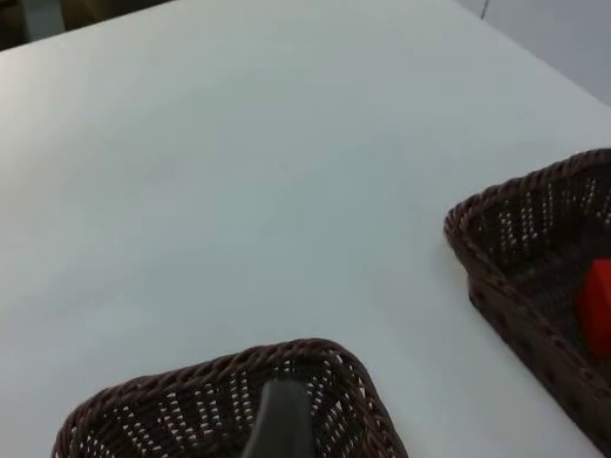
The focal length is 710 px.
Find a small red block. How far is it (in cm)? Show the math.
Position in the image: (593, 299)
Edges: (593, 264), (593, 354)
Size in pixels = 354 − 264 = 90 px
Actual size ≈ 6.4 cm
Distance = focal length × actual size / size in pixels = 710 × 6.4 / 90 = 50.5 cm
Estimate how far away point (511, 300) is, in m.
0.478
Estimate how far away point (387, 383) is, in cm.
51.5
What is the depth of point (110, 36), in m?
0.805
